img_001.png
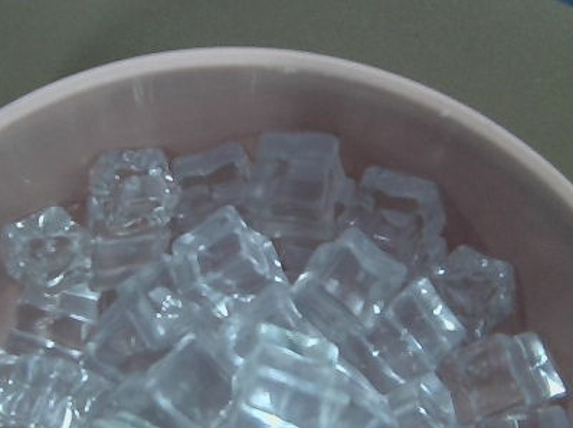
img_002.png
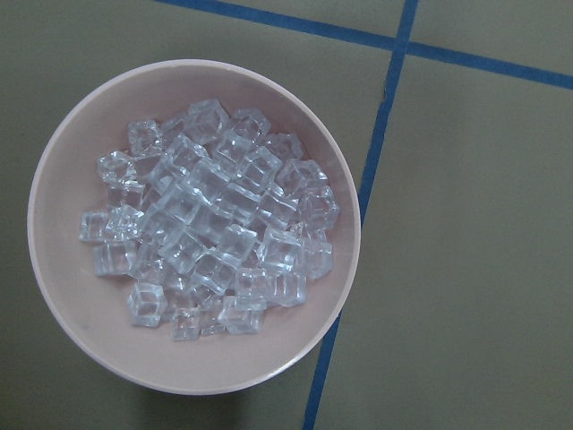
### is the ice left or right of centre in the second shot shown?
left

